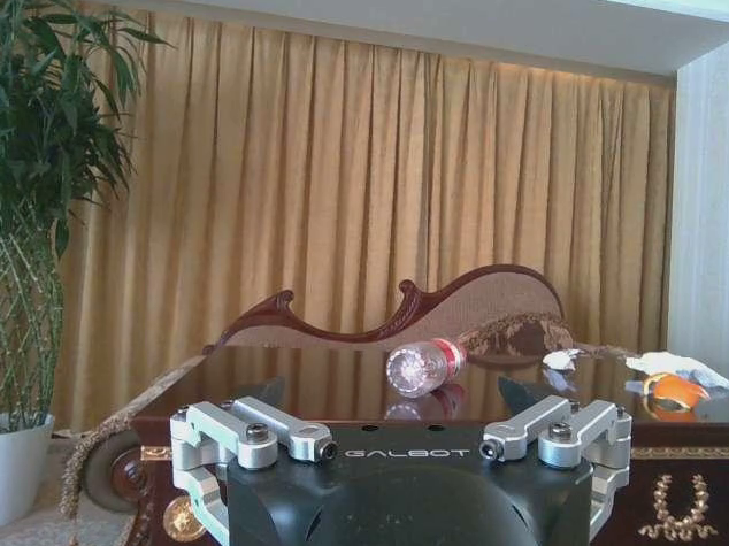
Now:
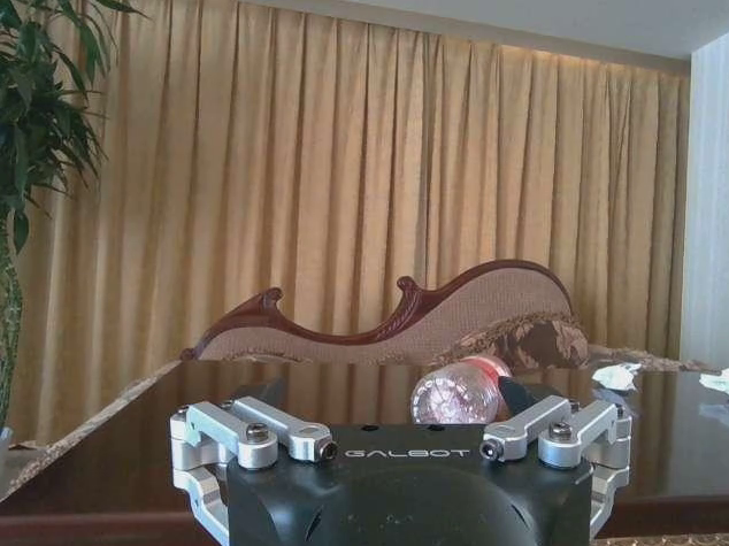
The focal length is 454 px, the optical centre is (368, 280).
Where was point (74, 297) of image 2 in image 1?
[104, 298]
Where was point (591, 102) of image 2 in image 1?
[585, 115]
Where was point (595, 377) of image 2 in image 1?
[544, 361]
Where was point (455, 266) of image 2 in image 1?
[455, 269]
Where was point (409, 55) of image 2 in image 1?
[412, 73]
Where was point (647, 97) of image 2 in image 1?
[639, 109]
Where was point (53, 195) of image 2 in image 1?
[88, 207]
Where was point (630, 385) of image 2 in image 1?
[569, 366]
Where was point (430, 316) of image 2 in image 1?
[429, 316]
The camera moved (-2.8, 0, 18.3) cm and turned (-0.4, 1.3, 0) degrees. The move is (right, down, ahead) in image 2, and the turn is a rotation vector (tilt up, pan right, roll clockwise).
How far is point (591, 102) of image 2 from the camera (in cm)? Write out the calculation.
In image 1: (585, 115)
Lens distortion: small
Corrected for the turn = (585, 115) rotated by (0.4, -1.3, 0) degrees = (573, 113)
Shift in x = 573 - 591 = -18 px
Pixels from centre = 573 - 368 = 205 px
Depth = (focal length * move right - pixels from centre * move ahead) / shift = (454 * (-2.8) - 205 * 18.3) / (-18) = (-1271.2 - 3751.5) / (-18) = -5022.7 / (-18) = 279.0 cm
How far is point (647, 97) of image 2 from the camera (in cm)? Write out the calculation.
In image 1: (639, 109)
Lens distortion: small
Corrected for the turn = (639, 109) rotated by (0.4, -1.3, 0) degrees = (626, 108)
Shift in x = 626 - 647 = -21 px
Pixels from centre = 626 - 368 = 258 px
Depth = (focal length * move right - pixels from centre * move ahead) / shift = (454 * (-2.8) - 258 * 18.3) / (-21) = (-1271.2 - 4721.4) / (-21) = -5992.6 / (-21) = 285.4 cm
